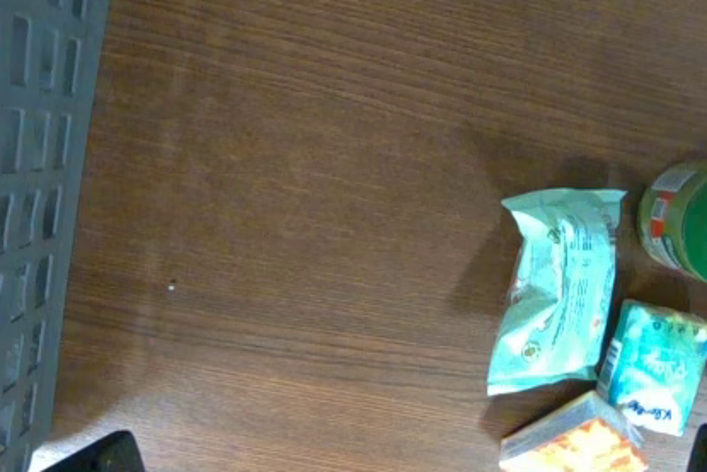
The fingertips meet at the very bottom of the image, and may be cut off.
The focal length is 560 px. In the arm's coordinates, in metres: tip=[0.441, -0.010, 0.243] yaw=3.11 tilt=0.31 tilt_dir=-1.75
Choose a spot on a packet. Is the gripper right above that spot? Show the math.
Packet: at (568, 218)
Where the gripper would land: (400, 257)
Offset right in the picture: about 0.090 m
Offset up in the picture: about 0.029 m
Picture right, in the arm's axes = (cos(yaw), sin(yaw)) = (cos(3.11), sin(3.11)) = (-1.000, 0.032)
Picture up, in the arm's axes = (-sin(yaw), cos(yaw)) = (-0.032, -1.000)
Move = offset right * picture right + offset up * picture up = 0.090 * (-1.000, 0.032) + 0.029 * (-0.032, -1.000) = (-0.091, -0.026) m
New position = tip + move = (0.441, -0.010) + (-0.091, -0.026) = (0.350, -0.036) m
Length of the move = sqrt((-0.091)^2 + (-0.026)^2) = 0.095 m
Lined up (within 0.02 m)? 0.095 >= 0.02, so no
